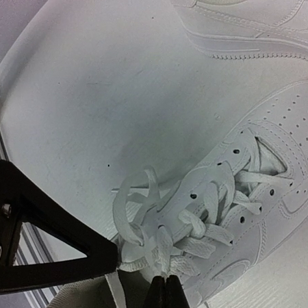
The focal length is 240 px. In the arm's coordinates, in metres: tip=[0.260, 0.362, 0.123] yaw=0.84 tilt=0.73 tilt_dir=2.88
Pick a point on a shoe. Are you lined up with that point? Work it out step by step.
Shoe: at (281, 151)
Where the gripper would land if lowered straight down: (188, 268)
Offset right in the image ≈ 0.053 m
Offset up in the image ≈ 0.065 m
Image right, in the arm's axes = (cos(yaw), sin(yaw)) = (cos(0.84), sin(0.84)) = (0.667, 0.745)
Image up, in the arm's axes = (-sin(yaw), cos(yaw)) = (-0.745, 0.667)
Move = offset right × image right + offset up × image up = 0.053 × (0.667, 0.745) + 0.065 × (-0.745, 0.667) = (-0.013, 0.083) m
Target = tip + move = (0.260, 0.362) + (-0.013, 0.083) = (0.247, 0.445) m
Distance to move = √((-0.013)² + 0.083²) = 0.084 m
Lined up (within 0.02 m)? 0.084 ≥ 0.02, so no
